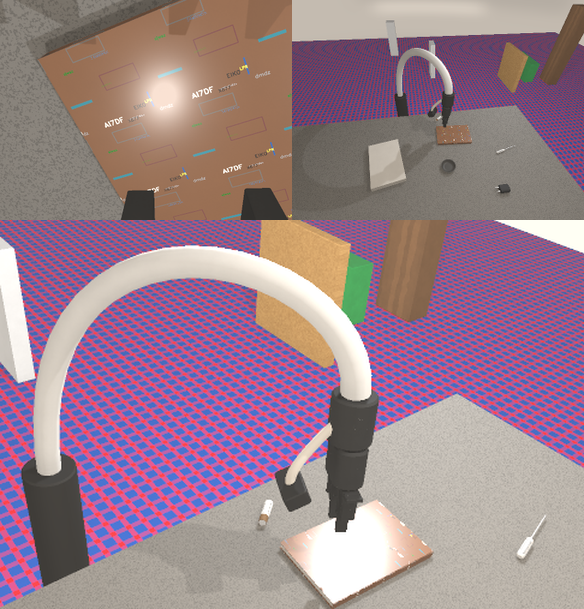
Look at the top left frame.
end effector to the book axial	0.077 m
end effector lateral offset to the book	right: 0.020 m
